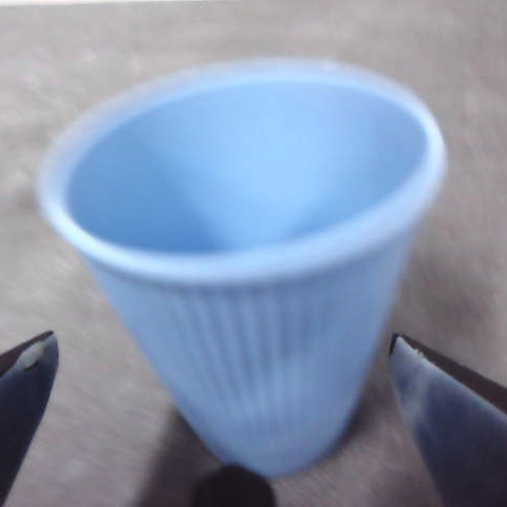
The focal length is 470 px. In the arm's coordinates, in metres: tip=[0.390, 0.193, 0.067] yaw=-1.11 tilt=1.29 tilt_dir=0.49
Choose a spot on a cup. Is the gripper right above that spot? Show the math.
Cup: at (242, 203)
Where the gripper would land: (238, 443)
Gap right in the picture ≈ 0.007 m
Gap up in the picture ≈ 0.040 m
Picture right, in the arm's axes = (cos(yaw), sin(yaw)) = (cos(-1.11), sin(-1.11)) = (0.445, -0.896)
Picture up, in the arm's axes = (-sin(yaw), cos(yaw)) = (0.896, 0.445)
Move = gap right · picture right + gap up · picture up = 0.007 · (0.445, -0.896) + 0.040 · (0.896, 0.445) = (0.039, 0.012) m
Target = tip + move = (0.390, 0.193) + (0.039, 0.012) = (0.429, 0.205) m
Distance to move = √(0.039² + 0.012²) = 0.041 m
Lined up (within 0.02 m)? 0.041 ≥ 0.02, so no
